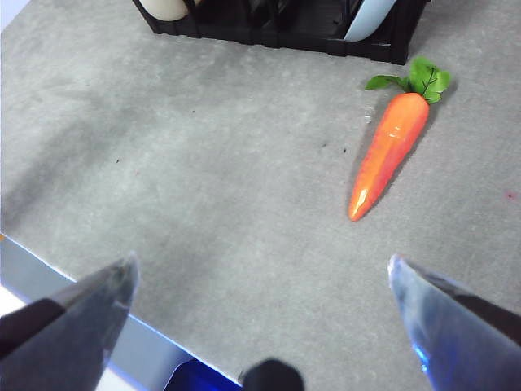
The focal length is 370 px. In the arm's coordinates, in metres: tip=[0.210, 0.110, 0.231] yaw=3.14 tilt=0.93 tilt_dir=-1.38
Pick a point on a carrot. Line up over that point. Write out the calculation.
Carrot: at (389, 153)
Where the gripper would land: (327, 351)
Offset right in the image: about 0.078 m
Offset up in the image: about 0.170 m
Image right, in the arm's axes = (cos(yaw), sin(yaw)) = (cos(3.14), sin(3.14)) = (-1.000, 0.002)
Image up, in the arm's axes = (-sin(yaw), cos(yaw)) = (-0.002, -1.000)
Move = offset right * image right + offset up * image up = 0.078 * (-1.000, 0.002) + 0.170 * (-0.002, -1.000) = (-0.078, -0.170) m
Goal = tip + move = (0.210, 0.110) + (-0.078, -0.170) = (0.132, -0.060) m
Distance to move = sqrt((-0.078)^2 + (-0.170)^2) = 0.187 m
Lined up already (within 0.02 m)? 0.187 >= 0.02, so no
